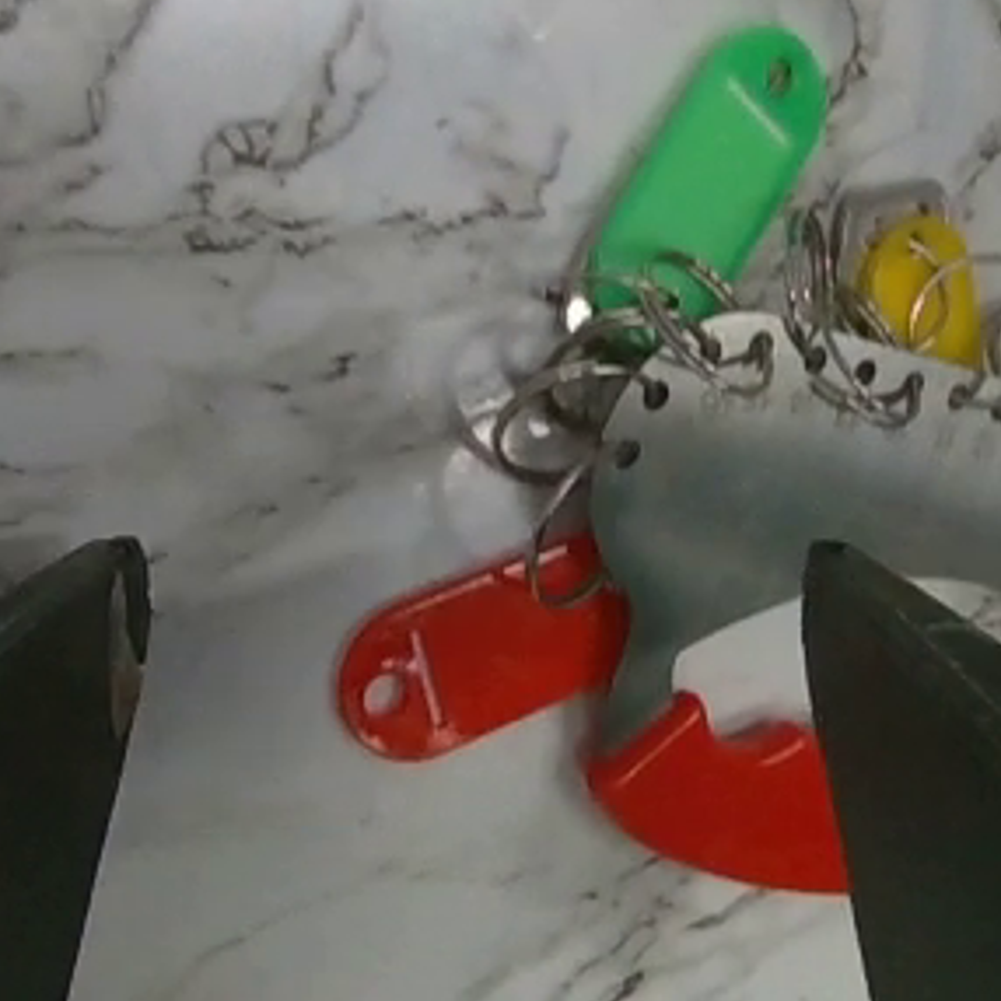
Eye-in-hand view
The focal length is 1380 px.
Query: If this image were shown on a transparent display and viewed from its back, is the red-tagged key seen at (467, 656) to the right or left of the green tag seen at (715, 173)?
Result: right
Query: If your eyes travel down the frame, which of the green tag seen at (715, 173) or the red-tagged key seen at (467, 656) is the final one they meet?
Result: the red-tagged key
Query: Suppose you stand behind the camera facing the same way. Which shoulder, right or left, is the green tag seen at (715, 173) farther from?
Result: left
